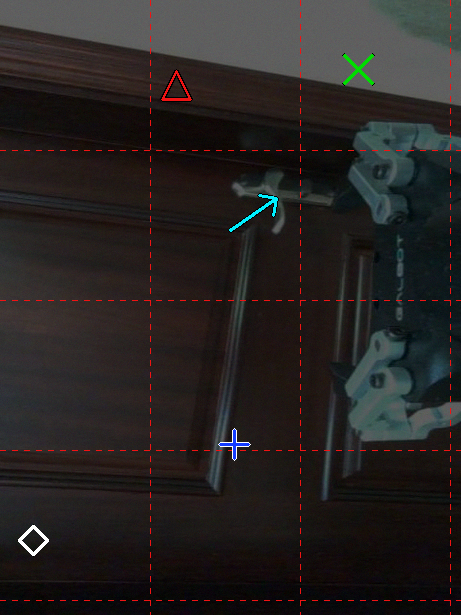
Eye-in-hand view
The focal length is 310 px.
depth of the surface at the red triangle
About 46.8 centimeters.
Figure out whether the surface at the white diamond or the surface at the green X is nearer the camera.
The surface at the white diamond.
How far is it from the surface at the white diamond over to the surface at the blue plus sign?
About 24.8 centimeters.
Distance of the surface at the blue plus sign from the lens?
About 49.5 centimeters.
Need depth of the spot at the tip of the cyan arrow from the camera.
About 52.8 centimeters.
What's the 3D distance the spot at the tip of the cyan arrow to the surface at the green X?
About 24.1 centimeters.
